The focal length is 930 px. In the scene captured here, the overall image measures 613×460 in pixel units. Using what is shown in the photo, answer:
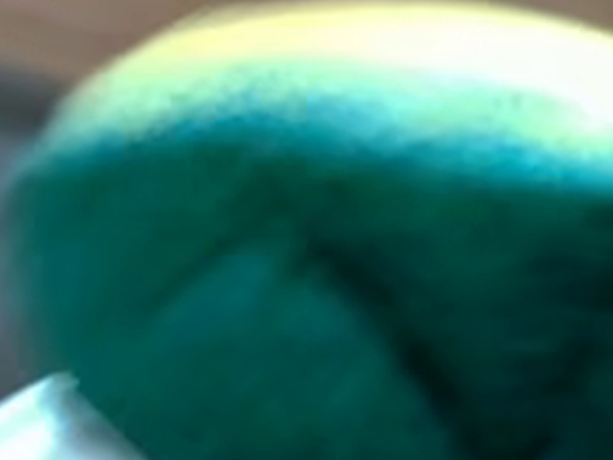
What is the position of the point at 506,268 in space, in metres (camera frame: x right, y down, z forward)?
(0.014, 0.003, 0.062)

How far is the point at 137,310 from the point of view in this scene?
7.4 cm

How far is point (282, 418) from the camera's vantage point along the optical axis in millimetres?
73

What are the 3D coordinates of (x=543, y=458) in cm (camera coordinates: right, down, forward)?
(1.8, 1.7, 6.8)

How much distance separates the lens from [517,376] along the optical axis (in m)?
0.066

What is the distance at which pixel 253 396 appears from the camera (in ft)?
0.241

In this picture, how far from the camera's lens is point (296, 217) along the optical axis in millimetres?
66

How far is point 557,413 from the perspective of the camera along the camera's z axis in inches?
2.60

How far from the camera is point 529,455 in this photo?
2.68 inches

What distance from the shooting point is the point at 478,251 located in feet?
0.203

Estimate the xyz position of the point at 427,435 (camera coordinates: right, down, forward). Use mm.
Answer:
(9, 16, 71)

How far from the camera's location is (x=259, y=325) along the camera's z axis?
0.235 ft
